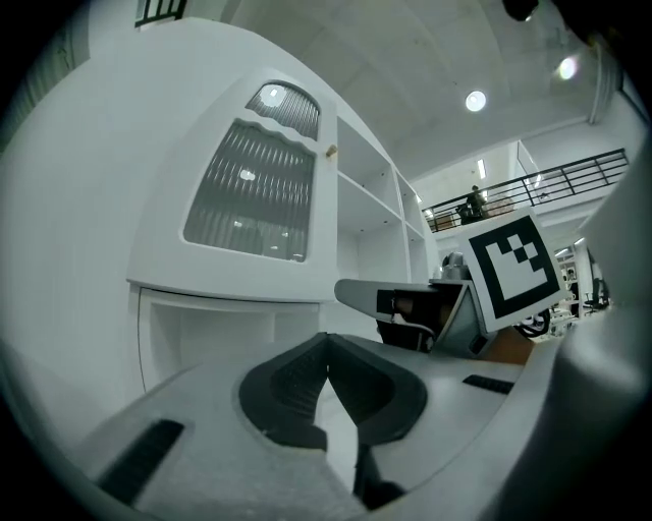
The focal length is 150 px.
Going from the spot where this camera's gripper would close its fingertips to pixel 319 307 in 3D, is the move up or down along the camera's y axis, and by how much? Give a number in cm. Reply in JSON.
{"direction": "down", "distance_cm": 3.7}

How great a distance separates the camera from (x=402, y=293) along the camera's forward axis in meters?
0.11

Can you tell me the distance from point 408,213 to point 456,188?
16.025ft

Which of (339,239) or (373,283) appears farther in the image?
(339,239)

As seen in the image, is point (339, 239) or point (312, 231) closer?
point (312, 231)

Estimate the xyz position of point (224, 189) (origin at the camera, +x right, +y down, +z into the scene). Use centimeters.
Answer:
(-14.7, -9.9, 19.0)

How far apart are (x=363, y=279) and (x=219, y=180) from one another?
63.4cm

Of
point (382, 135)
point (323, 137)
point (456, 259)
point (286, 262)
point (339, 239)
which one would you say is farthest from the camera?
point (382, 135)

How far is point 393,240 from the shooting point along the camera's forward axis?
1.985ft

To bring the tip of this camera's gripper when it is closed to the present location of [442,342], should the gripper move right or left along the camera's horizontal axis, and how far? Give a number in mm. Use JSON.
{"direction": "right", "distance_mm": 64}

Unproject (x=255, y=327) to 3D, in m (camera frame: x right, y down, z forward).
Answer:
(-0.200, 0.196, 0.393)

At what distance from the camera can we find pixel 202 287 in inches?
6.06

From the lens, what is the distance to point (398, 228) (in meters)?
0.59

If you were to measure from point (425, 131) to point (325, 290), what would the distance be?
18.992 ft

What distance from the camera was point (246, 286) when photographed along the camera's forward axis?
0.19 m

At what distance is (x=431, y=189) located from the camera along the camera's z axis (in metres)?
4.10

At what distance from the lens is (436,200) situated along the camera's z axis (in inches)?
161.98

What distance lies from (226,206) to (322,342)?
21.2 centimetres

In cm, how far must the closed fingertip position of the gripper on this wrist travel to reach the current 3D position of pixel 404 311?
5.5

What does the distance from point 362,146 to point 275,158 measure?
0.52 m

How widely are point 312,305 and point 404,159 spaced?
549.3cm

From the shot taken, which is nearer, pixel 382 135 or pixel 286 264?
pixel 286 264

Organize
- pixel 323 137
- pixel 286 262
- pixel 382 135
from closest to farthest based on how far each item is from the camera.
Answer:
pixel 286 262, pixel 323 137, pixel 382 135

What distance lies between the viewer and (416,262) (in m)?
0.77

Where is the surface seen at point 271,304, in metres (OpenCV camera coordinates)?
(-0.082, 0.071, 0.221)

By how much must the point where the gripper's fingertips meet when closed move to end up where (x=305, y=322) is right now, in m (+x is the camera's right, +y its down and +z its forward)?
(-0.051, 0.079, 0.192)

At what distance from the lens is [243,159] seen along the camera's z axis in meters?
0.21
